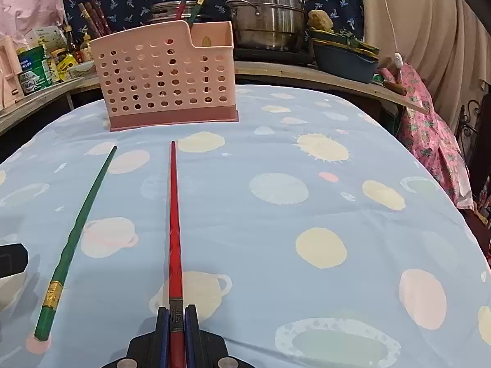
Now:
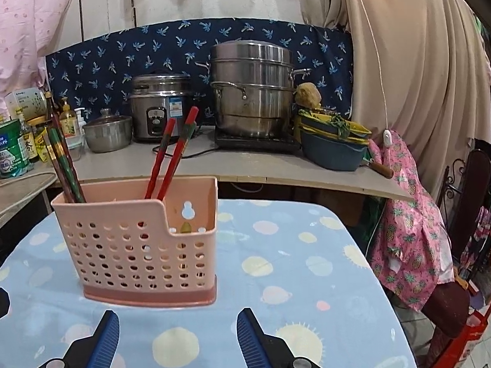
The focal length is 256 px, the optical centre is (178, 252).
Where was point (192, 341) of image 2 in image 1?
[218, 138]
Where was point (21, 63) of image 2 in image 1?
[40, 4]
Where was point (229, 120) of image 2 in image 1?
[245, 35]
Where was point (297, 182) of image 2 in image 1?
[311, 78]
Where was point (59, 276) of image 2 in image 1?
[86, 129]
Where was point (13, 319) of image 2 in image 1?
[39, 157]
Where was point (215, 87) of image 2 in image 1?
[230, 6]
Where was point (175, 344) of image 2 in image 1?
[200, 140]
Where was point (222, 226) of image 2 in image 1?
[241, 93]
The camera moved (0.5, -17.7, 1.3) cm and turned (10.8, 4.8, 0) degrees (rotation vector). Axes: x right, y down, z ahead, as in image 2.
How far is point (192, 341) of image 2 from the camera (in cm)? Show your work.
In image 1: (218, 138)
Lens distortion: too large to triangulate
Estimated depth ~ 27.7 cm
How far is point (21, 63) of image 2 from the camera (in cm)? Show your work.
In image 1: (40, 4)
Lens distortion: too large to triangulate
Estimated depth ~ 74.2 cm
